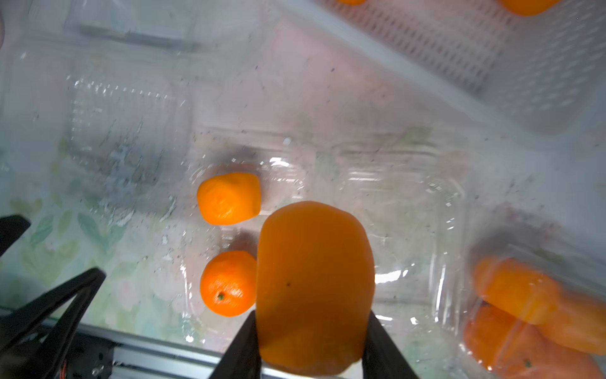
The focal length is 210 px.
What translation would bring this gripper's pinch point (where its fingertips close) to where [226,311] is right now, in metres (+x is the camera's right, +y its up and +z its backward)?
(-0.097, -0.082, -0.165)

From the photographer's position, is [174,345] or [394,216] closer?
[394,216]

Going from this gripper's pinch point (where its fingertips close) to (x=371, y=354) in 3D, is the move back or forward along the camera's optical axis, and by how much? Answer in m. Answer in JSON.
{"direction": "back", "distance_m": 0.020}

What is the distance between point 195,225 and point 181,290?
9.5 cm

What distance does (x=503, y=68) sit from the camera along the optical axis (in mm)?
265

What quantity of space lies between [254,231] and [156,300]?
185mm

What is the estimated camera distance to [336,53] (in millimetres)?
287

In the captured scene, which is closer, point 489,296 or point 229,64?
point 489,296

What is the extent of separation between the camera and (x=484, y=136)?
0.280 m

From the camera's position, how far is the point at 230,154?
1.004ft

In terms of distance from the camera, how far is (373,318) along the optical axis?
8.5cm

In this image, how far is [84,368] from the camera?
12.64 inches

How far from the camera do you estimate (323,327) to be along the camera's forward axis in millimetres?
75

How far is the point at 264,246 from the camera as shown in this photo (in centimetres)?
9.0

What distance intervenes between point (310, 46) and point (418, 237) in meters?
0.285

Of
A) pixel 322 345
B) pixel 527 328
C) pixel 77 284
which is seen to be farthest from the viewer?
pixel 527 328

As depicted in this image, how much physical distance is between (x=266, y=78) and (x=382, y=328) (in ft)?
1.000

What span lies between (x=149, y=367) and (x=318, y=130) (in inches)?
16.75

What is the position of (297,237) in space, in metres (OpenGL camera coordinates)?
(-0.003, -0.016, -0.085)

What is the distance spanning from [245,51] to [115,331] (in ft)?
1.446

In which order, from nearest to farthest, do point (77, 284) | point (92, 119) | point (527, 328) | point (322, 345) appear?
1. point (322, 345)
2. point (77, 284)
3. point (527, 328)
4. point (92, 119)

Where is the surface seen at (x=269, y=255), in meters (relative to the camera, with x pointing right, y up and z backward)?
(-0.014, -0.023, -0.087)

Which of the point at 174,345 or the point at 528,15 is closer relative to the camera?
the point at 528,15

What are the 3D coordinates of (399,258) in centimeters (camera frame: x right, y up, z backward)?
(13.1, -8.3, -29.7)

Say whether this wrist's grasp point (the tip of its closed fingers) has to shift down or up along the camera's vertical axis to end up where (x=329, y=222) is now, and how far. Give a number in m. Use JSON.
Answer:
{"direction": "up", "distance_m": 0.040}

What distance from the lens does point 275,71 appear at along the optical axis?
295 mm

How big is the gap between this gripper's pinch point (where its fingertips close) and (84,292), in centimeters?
17.8
